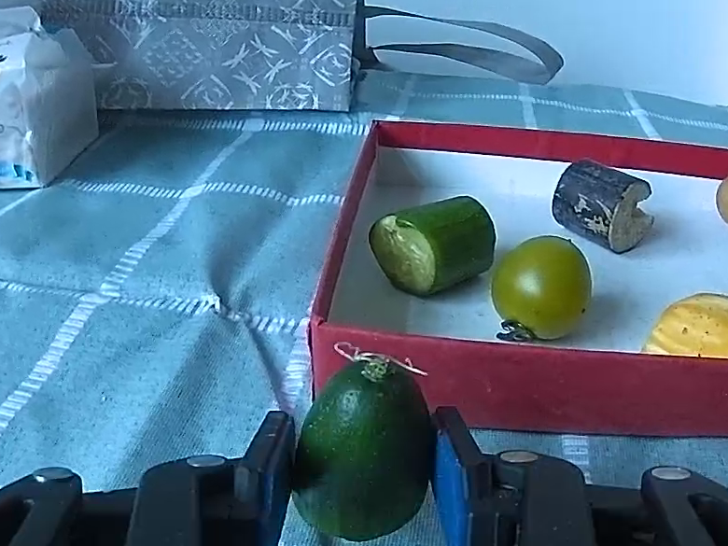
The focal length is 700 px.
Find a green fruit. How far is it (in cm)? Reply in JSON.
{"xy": [360, 469], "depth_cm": 12.7}
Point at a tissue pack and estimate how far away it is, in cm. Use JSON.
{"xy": [3, 116], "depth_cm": 33.1}
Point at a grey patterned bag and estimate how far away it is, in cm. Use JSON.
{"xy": [210, 14], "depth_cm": 44.3}
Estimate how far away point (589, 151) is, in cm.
35.2
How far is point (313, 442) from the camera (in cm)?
13.1
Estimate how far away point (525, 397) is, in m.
0.192
